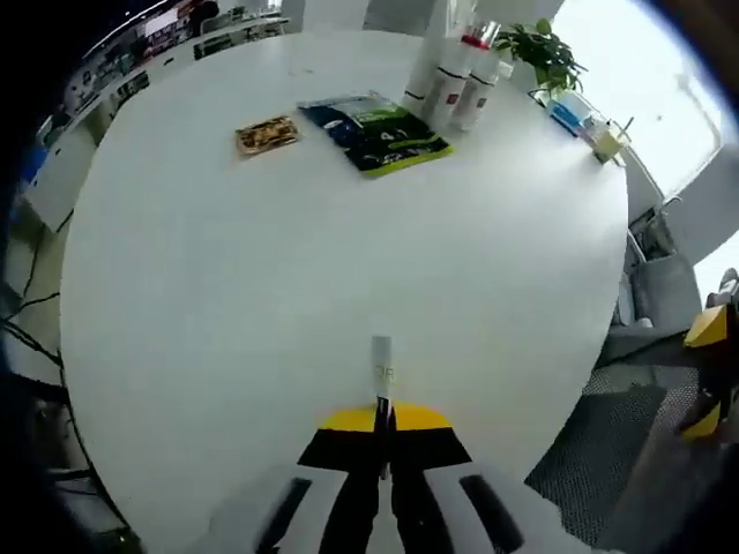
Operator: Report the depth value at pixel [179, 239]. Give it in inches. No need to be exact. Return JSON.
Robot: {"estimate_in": 5}
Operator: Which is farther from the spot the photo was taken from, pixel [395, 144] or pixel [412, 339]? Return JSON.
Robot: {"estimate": "pixel [395, 144]"}
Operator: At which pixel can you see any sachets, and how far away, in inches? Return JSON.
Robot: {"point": [372, 129], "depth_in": 8}
